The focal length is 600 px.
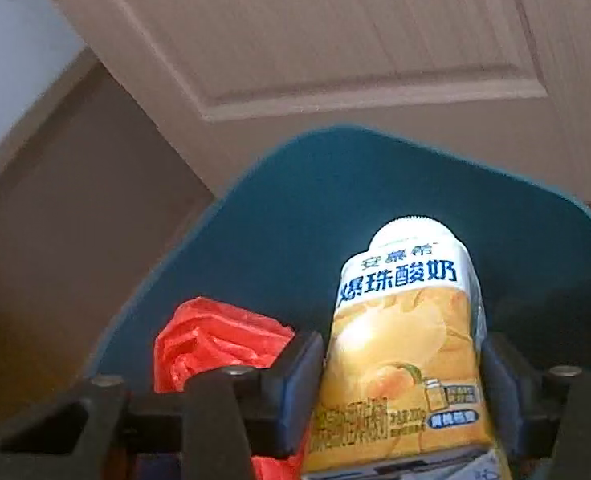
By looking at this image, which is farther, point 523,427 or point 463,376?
point 463,376

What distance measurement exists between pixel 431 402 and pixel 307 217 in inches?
9.32

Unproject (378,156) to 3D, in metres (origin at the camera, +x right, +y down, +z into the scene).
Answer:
(0.044, -0.044, 0.312)

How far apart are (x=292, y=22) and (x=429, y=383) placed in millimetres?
629

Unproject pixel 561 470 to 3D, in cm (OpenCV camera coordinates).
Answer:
(3.1, 2.8, 6.3)

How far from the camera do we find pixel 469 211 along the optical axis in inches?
11.41

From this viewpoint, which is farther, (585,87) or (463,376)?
(585,87)

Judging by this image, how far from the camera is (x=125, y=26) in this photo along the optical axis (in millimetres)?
804

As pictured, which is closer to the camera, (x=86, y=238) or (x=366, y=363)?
(x=366, y=363)

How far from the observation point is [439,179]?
28.9 centimetres

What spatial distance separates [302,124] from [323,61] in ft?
0.393

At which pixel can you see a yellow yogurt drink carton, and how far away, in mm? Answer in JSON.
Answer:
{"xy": [401, 348], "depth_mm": 128}

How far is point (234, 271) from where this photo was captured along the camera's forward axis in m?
0.337

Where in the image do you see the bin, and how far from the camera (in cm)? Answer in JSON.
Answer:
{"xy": [544, 237], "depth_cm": 25.1}

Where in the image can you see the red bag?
(208, 342)

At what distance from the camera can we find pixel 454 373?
0.119 metres

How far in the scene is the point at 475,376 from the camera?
11.9 cm

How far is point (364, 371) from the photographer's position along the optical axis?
5.07 inches

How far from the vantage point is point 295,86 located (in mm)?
776

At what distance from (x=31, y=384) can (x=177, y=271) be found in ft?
3.075
